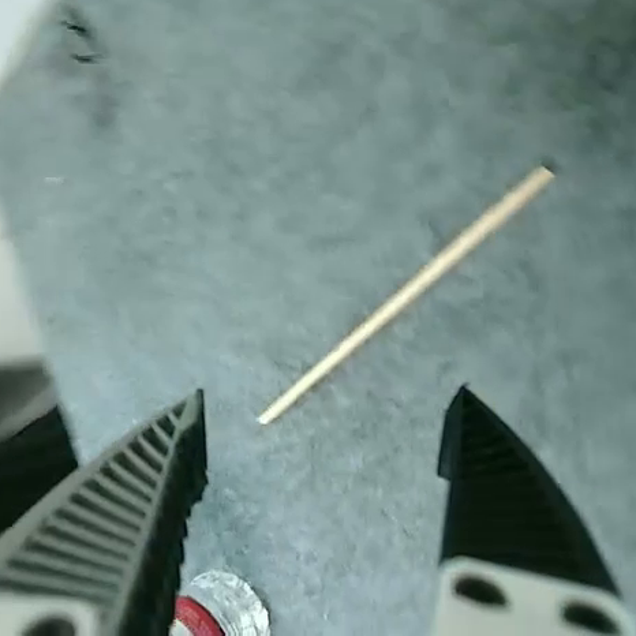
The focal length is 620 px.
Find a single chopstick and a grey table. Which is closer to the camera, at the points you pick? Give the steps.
Single chopstick: pixel (411, 292), depth ≈ 32.8 cm
Grey table: pixel (288, 160), depth ≈ 36.5 cm
Depths: 32.8 < 36.5
Answer: single chopstick
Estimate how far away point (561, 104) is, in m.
0.279
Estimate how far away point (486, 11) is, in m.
0.294
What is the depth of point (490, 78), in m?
0.296
